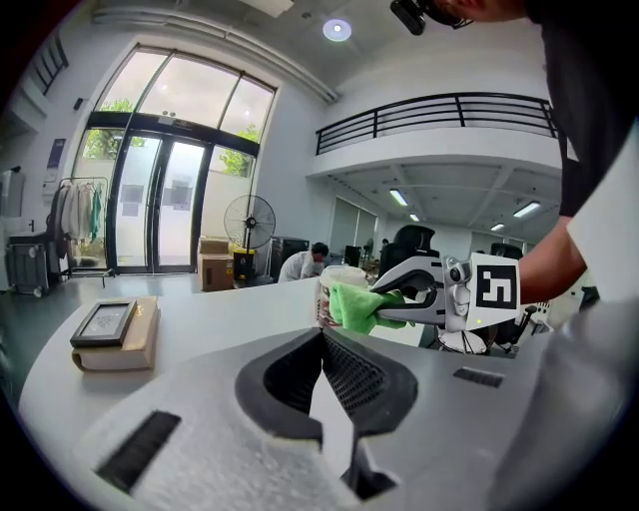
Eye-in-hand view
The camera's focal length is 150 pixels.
further back: the cloth at pixel (358, 305) or the surface at (239, 279): The surface at (239, 279)
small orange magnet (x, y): Small orange magnet not found
